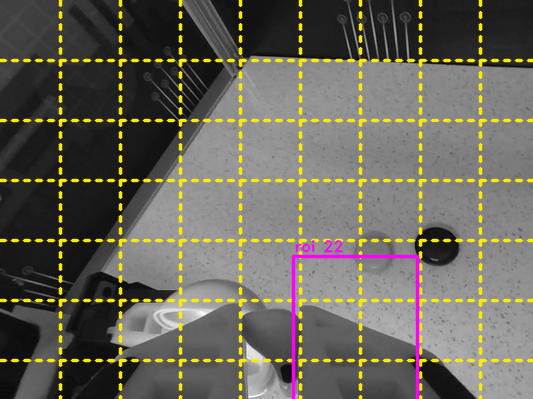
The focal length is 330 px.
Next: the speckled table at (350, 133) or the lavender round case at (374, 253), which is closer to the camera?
the lavender round case
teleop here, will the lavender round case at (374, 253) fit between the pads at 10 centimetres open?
yes
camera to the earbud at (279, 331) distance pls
8.4 centimetres
